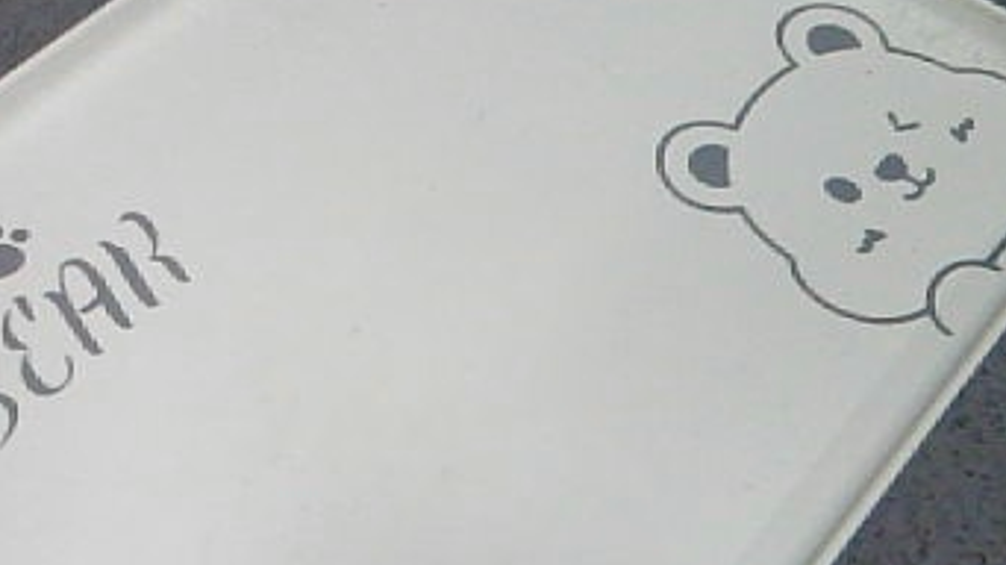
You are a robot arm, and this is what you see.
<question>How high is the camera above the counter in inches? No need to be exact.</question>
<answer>13 in.</answer>
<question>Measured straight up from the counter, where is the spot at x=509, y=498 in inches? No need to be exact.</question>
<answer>0 in.</answer>
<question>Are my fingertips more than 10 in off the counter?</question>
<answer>No.</answer>
